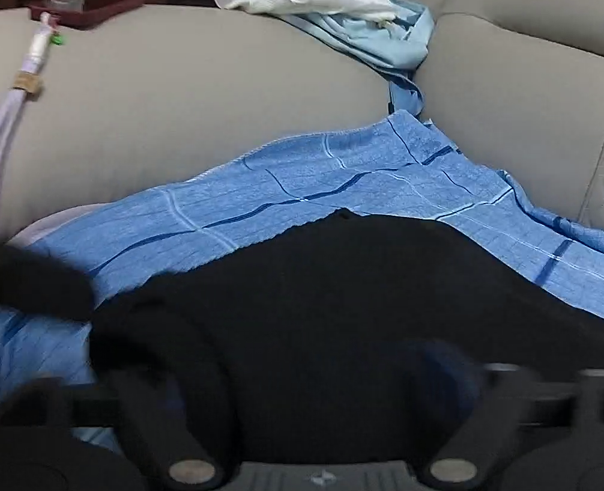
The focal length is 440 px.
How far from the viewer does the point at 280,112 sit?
0.474 metres

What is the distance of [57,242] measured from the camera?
26.9 cm

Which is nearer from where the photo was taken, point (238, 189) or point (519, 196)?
point (238, 189)

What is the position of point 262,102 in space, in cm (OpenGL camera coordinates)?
(-4.3, 15.3, -46.3)

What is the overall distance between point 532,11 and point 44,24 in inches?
24.24

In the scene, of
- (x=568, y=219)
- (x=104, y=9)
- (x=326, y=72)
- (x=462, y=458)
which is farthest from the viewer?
(x=326, y=72)

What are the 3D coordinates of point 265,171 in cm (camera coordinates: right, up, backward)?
(-3.4, 6.9, -41.9)

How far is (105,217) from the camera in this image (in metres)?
0.302

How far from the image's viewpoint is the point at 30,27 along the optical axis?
0.320 metres

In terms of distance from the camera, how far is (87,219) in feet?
0.965

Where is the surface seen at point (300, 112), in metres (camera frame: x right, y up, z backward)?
(-0.002, 0.150, -0.492)

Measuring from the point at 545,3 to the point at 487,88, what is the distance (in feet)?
0.541

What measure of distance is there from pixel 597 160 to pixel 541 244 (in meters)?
0.179

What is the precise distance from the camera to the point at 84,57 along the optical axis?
1.132 feet

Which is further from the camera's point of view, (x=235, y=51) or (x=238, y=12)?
(x=238, y=12)

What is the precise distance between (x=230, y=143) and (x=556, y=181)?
38.5 cm

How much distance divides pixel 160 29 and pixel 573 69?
510 millimetres

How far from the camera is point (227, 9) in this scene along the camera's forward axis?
0.584 metres

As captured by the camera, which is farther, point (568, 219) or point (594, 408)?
point (568, 219)

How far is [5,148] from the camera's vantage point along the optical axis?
0.283 m

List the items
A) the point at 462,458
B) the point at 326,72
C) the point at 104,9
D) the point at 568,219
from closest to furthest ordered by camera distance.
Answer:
the point at 462,458, the point at 104,9, the point at 568,219, the point at 326,72

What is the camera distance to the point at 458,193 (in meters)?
0.485

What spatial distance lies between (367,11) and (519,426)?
2.227 feet
